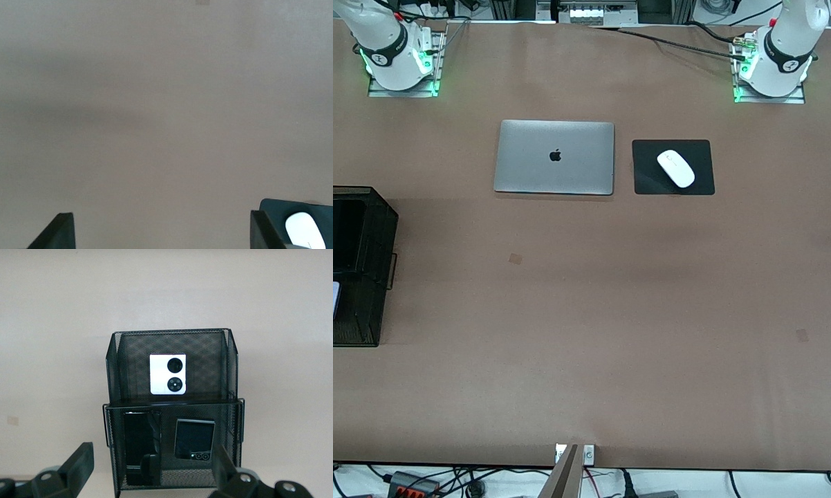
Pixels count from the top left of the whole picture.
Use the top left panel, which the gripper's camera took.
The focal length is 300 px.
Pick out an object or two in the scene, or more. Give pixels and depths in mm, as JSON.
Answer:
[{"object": "mouse", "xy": [304, 231], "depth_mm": 572}]

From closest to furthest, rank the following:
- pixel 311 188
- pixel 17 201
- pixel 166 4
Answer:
1. pixel 166 4
2. pixel 311 188
3. pixel 17 201

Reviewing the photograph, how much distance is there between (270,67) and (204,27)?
134 millimetres

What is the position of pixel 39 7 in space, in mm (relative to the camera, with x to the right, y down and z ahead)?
(-211, -196, 492)

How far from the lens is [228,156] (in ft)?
1.838

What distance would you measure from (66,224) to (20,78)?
0.458 meters

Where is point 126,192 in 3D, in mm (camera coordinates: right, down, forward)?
(-78, 132, 595)

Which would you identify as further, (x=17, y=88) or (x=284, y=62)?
(x=17, y=88)

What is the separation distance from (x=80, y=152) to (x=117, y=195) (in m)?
0.113

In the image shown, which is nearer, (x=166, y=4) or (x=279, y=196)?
(x=166, y=4)

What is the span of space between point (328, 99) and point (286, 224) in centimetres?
25.9

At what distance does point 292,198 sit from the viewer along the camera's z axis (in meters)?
0.581

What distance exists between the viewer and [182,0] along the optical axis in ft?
1.561

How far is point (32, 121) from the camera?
0.557 m

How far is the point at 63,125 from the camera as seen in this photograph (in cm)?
55.6

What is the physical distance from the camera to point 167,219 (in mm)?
610

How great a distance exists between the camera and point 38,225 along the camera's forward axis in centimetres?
62.9

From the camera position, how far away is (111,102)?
0.537 m
